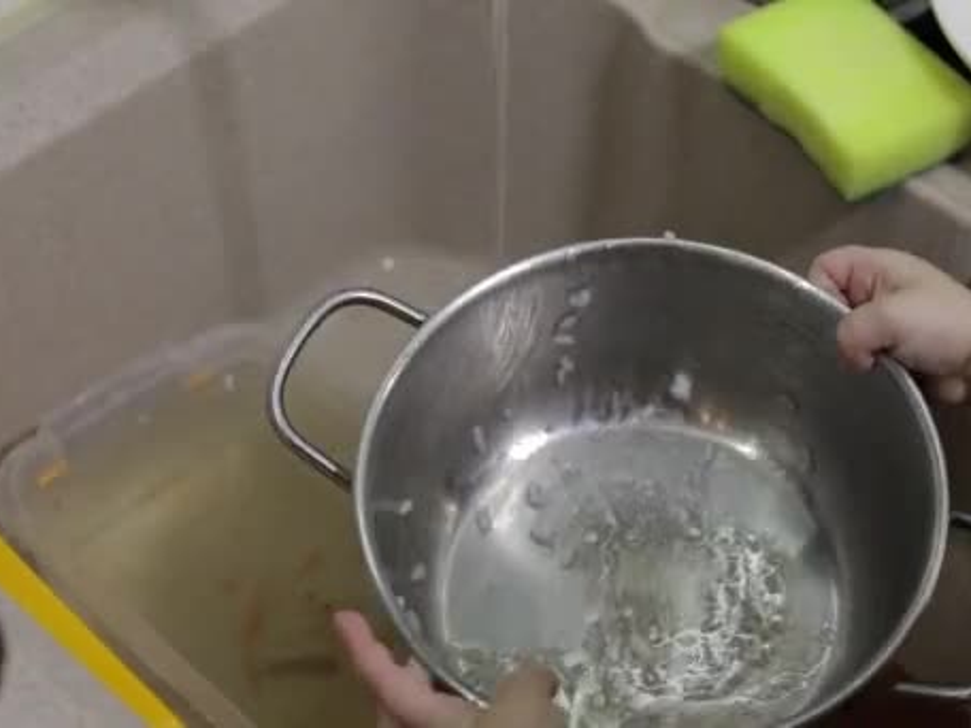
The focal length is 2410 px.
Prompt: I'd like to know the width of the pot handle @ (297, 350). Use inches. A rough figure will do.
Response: roughly 3 inches

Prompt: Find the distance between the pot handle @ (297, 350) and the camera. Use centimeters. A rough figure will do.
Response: It's 93 centimeters away.

